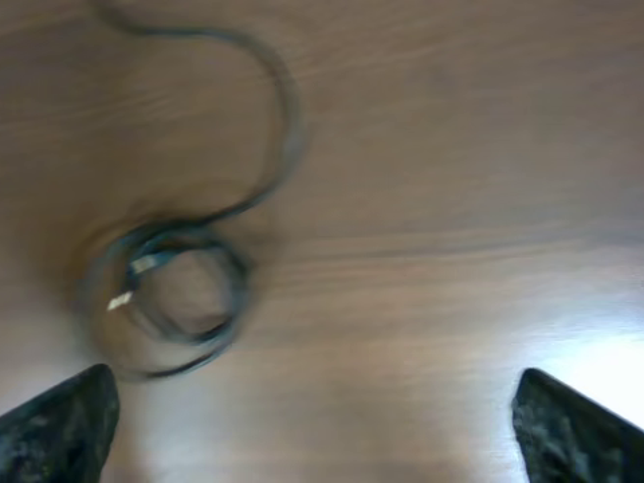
the point at (599, 158) z-depth: 352 mm
deeper object, the point at (517, 274) vs the point at (35, 270): the point at (35, 270)
measured depth of the point at (256, 435): 422 mm
the point at (569, 321) z-depth: 370 mm
measured distance the point at (569, 321) to the point at (599, 158): 136 mm
